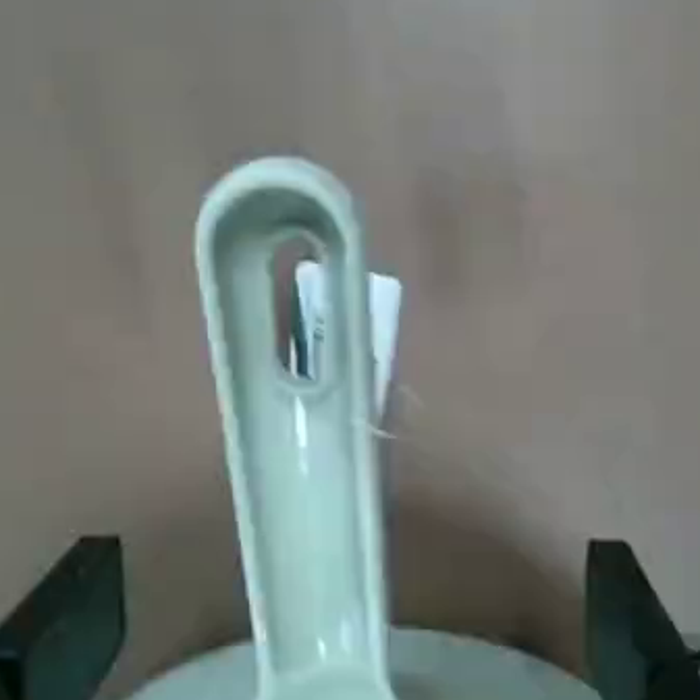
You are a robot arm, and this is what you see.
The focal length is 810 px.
Tell me how far the end effector's fingertips are from the dustpan at 331,694. (Unit: centimetres) A rough figure will do. Return JSON. -> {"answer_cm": 5}
